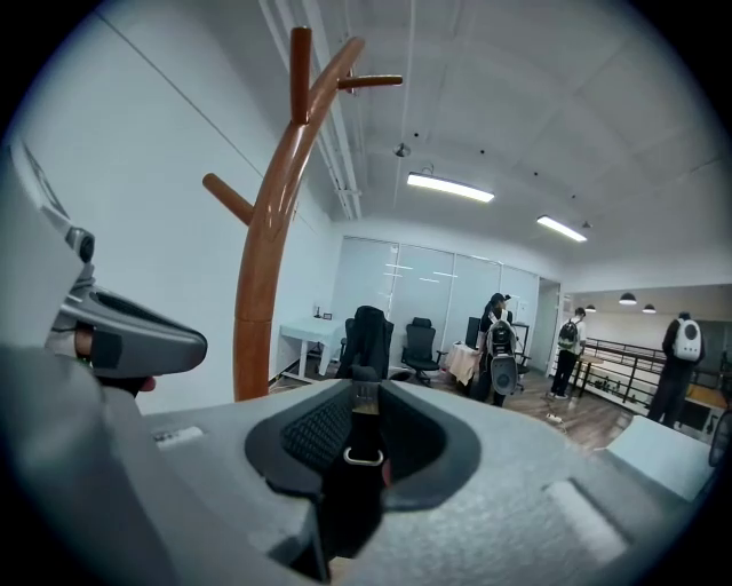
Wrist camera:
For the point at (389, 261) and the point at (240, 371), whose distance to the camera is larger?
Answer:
point at (389, 261)
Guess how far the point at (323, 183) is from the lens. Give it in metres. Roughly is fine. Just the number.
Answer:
2.3
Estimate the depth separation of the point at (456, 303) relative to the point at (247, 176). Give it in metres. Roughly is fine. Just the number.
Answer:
2.0
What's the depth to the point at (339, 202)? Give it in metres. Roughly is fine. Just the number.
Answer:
3.0
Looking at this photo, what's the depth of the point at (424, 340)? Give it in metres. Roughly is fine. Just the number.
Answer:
2.8
